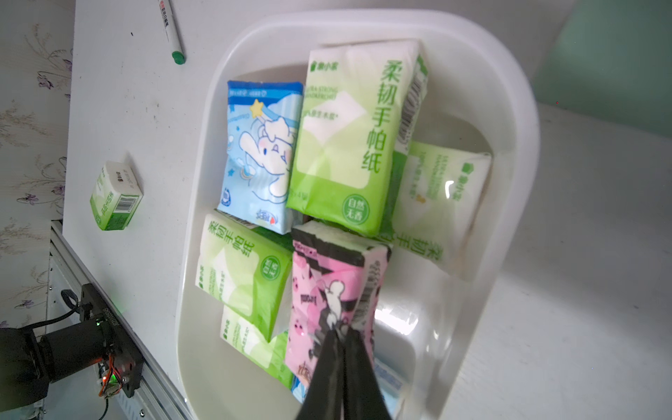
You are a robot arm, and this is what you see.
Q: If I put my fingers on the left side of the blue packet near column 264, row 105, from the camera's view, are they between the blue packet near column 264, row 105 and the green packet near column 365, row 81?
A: no
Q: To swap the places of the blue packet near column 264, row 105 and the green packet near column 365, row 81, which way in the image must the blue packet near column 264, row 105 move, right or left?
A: right
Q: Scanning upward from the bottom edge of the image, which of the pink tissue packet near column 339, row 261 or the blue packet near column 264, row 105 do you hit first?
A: the pink tissue packet
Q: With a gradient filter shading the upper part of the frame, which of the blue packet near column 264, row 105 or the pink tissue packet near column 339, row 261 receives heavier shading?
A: the blue packet
